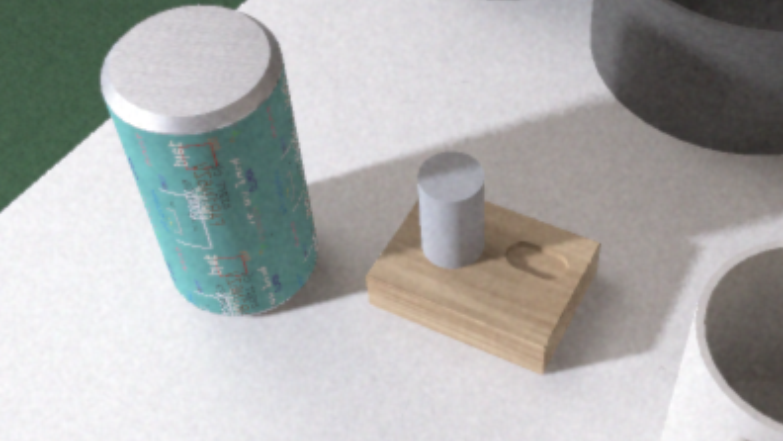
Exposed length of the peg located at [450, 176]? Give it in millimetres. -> 44
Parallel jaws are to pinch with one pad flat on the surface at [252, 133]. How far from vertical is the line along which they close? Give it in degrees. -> 90
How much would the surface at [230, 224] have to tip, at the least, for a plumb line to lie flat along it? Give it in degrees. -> 0
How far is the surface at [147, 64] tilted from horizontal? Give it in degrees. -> 0
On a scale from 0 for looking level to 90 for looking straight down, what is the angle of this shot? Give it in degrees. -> 51
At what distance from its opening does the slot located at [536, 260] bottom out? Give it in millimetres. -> 4
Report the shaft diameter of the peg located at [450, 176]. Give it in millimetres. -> 27
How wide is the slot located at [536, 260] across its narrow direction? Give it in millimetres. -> 15
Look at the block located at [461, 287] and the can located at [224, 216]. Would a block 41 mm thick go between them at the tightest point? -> No.
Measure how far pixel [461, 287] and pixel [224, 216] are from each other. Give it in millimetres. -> 103
